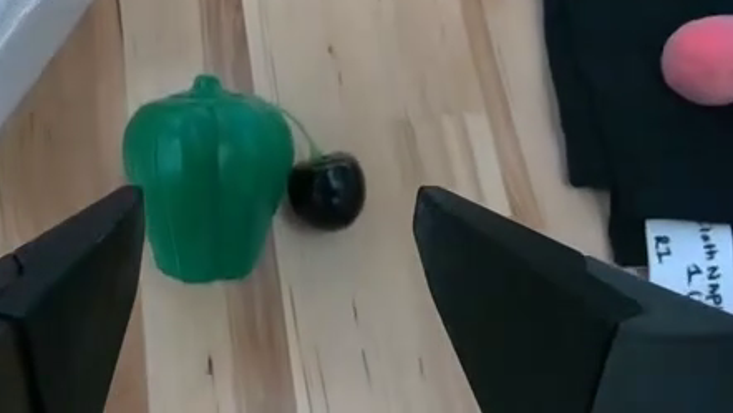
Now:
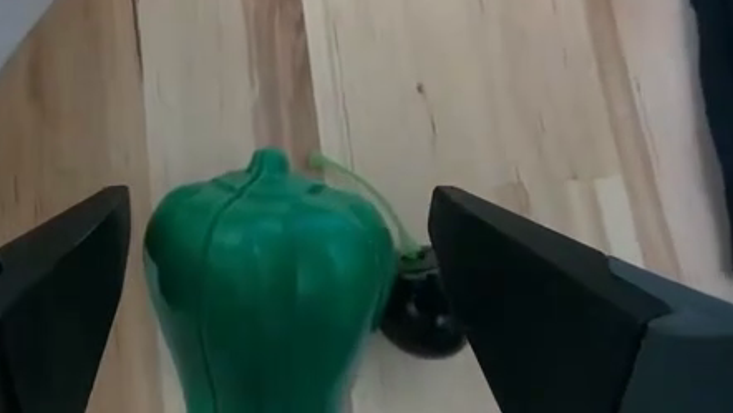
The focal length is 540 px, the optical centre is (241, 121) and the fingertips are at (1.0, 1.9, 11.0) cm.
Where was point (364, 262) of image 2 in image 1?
[266, 139]
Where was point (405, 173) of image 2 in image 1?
[320, 112]
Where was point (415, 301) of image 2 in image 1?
[316, 187]
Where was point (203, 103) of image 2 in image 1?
[167, 64]
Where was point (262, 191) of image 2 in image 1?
[198, 94]
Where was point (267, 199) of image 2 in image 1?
[200, 97]
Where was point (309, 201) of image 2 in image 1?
[230, 99]
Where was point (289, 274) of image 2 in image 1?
[213, 147]
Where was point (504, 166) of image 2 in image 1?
[396, 107]
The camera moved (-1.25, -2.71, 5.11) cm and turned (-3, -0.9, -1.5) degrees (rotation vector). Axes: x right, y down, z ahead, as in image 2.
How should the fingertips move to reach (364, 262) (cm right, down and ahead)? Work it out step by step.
In image 1: (266, 139)
Lens distortion: small
With the camera's turn undone = (266, 139) rotated by (3, 0.9, 1.5) degrees = (274, 111)
Disparity in y = 111 - 262 = -151 px
Pixels from centre = 111 - 121 = -10 px
Depth = (focal length * move down - pixels from centre * move ahead) / disparity = (540 * (-2.71) - (-10) * 5.11) / (-151) = (-1463.4 - (-51.1)) / (-151) = -1412.3 / (-151) = 9.4 cm
Right of the camera = (x - centre x) * depth / focal length = (364 - 241) * 9.4 / 540 = 2.1 cm
Down from the camera = (y - centre y) * depth / focal length = (262 - 121) * 9.4 / 540 = 2.5 cm
Offset = (right, down, depth) - fingertips = (2.1, 2.5, 9.4) - (1.0, 1.9, 11.0) = (1.1, 0.6, -1.6) cm
If I closed now, would that point be between the fingertips? yes
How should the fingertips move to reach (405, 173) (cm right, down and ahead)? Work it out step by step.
In image 1: (320, 112)
Lens distortion: small
With the camera's turn undone = (320, 112) rotated by (3, 0.9, 1.5) degrees = (329, 86)
Disparity in y = 86 - 173 = -87 px
Pixels from centre = 86 - 121 = -35 px
Depth = (focal length * move down - pixels from centre * move ahead) / disparity = (540 * (-2.71) - (-35) * 5.11) / (-87) = (-1463.4 - (-178.85)) / (-87) = -1284.55 / (-87) = 14.8 cm
Right of the camera = (x - centre x) * depth / focal length = (405 - 241) * 14.8 / 540 = 4.5 cm
Down from the camera = (y - centre y) * depth / focal length = (173 - 121) * 14.8 / 540 = 1.4 cm
Offset = (right, down, depth) - fingertips = (4.5, 1.4, 14.8) - (1.0, 1.9, 11.0) = (3.5, -0.5, 3.8) cm
If I closed now, would that point be between the fingertips? no
